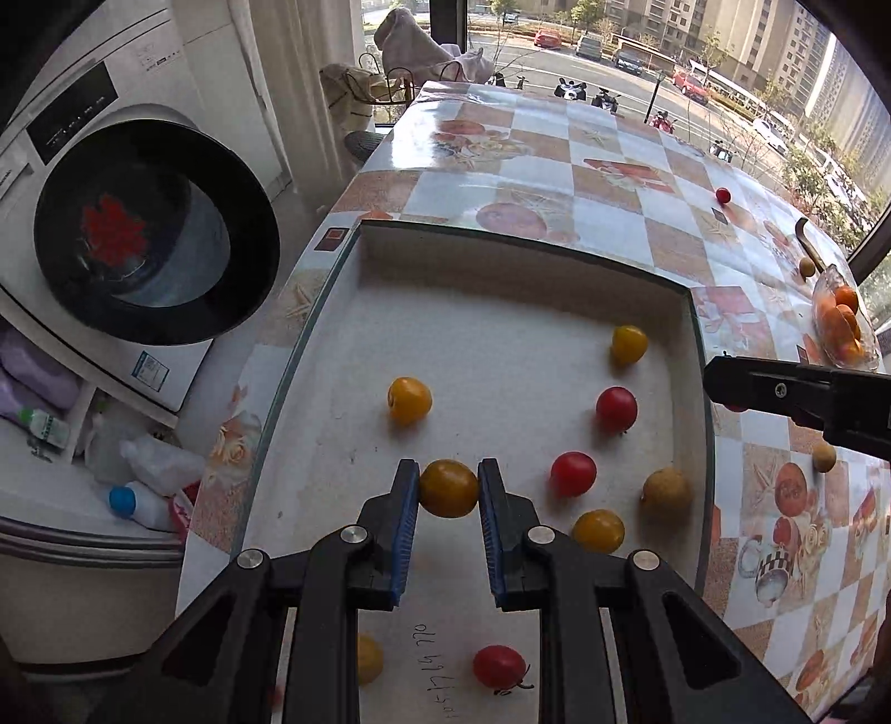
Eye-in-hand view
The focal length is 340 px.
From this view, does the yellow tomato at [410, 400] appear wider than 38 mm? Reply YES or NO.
NO.

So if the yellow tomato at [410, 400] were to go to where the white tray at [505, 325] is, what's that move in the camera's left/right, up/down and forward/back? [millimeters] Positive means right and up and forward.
50, 41, 37

